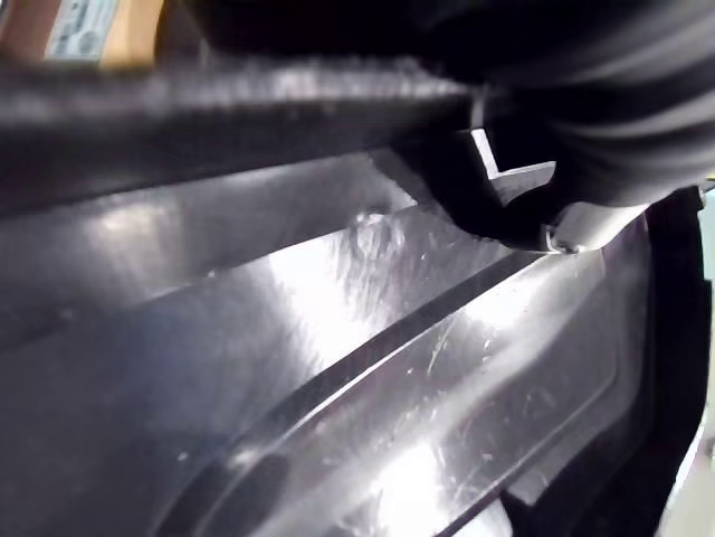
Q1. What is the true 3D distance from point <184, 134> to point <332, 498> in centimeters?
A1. Approximately 10.0 cm

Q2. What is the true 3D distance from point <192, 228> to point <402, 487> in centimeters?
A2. Approximately 12.0 cm

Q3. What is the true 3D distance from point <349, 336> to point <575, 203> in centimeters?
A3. Approximately 5.9 cm

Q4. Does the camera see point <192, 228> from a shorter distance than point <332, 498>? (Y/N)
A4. Y

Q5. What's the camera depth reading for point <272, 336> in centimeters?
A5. Approximately 7.8 cm

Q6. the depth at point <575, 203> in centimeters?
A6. Approximately 7.3 cm

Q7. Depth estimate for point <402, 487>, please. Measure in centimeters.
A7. Approximately 13.3 cm

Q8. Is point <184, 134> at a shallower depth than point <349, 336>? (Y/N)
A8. Y

